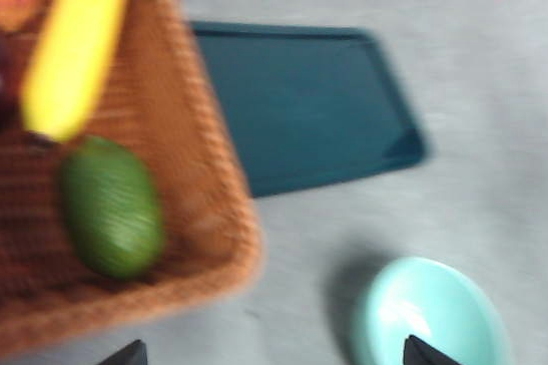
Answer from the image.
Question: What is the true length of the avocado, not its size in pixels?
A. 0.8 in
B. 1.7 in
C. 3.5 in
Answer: C

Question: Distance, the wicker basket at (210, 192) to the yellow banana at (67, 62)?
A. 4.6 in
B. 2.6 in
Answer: A

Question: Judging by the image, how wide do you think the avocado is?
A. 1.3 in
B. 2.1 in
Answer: B

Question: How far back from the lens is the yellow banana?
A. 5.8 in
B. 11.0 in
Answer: B

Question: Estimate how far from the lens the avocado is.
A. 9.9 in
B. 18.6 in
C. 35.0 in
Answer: A

